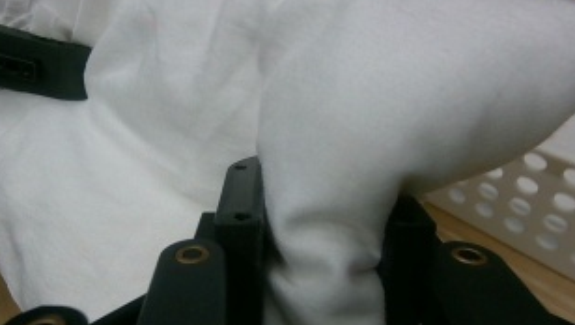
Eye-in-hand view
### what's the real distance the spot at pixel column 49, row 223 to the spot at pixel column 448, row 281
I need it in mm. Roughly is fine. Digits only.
114

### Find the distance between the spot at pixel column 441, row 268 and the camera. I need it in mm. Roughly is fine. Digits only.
69

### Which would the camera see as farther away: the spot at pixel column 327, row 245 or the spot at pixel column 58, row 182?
spot at pixel column 58, row 182

